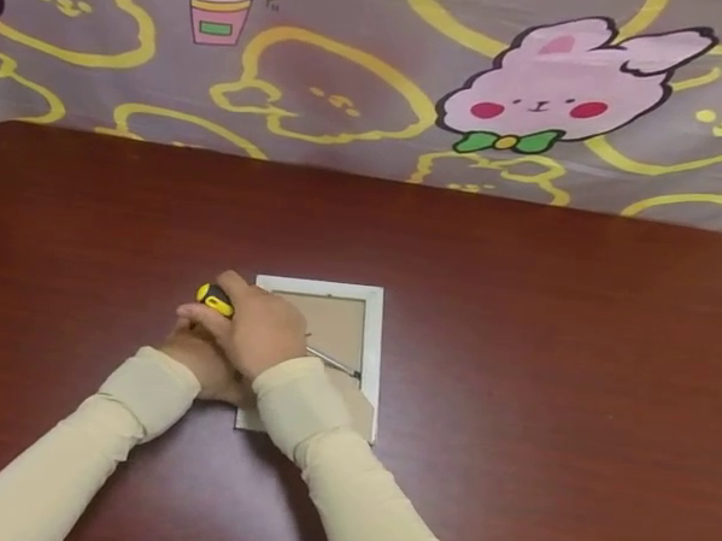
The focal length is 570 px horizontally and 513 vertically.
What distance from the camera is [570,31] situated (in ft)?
1.704

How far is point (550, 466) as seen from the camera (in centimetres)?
61.8

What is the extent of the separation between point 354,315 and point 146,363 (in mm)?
252

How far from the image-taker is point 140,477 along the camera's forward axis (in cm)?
52.7

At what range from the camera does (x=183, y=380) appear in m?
0.469

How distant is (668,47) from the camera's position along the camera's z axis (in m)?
0.549

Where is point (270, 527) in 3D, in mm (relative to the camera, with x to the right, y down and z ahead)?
(-86, 280, 534)

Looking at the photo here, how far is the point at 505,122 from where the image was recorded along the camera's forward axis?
62.9cm

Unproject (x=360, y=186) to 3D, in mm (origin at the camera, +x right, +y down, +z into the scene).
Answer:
(-4, -121, 782)

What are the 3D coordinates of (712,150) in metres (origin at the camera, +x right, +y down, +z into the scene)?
(0.331, -0.126, 0.661)

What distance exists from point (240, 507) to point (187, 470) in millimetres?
68

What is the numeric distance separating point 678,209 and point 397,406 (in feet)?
1.407

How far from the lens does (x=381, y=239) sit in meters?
0.734

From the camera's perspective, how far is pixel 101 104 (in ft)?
2.181

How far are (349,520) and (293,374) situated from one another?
0.428ft

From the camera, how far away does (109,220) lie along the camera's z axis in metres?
0.677
